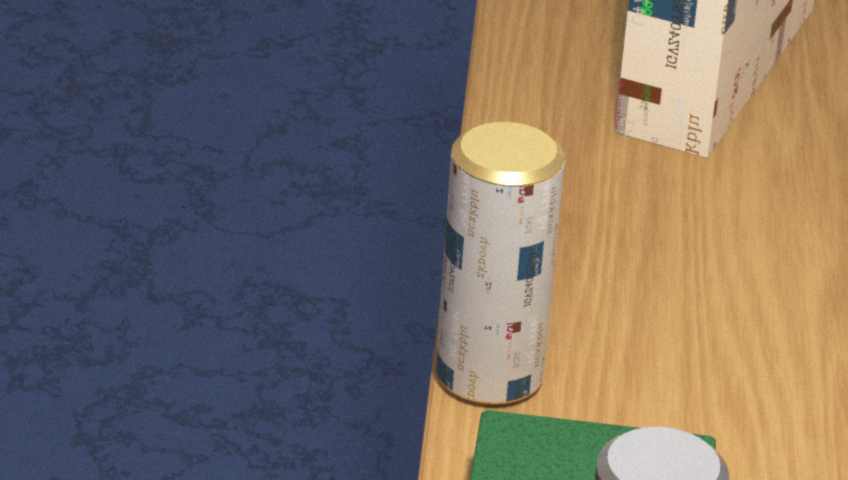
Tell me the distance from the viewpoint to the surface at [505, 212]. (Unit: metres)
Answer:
Around 1.30 meters.
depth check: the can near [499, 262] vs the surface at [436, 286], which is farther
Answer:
The surface at [436, 286].
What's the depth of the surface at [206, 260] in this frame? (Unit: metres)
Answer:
Around 2.61 meters.
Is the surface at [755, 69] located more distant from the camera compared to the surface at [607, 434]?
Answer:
Yes.
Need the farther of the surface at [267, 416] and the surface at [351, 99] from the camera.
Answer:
The surface at [351, 99].
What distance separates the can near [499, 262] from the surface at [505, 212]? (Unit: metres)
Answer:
Around 0.03 meters.
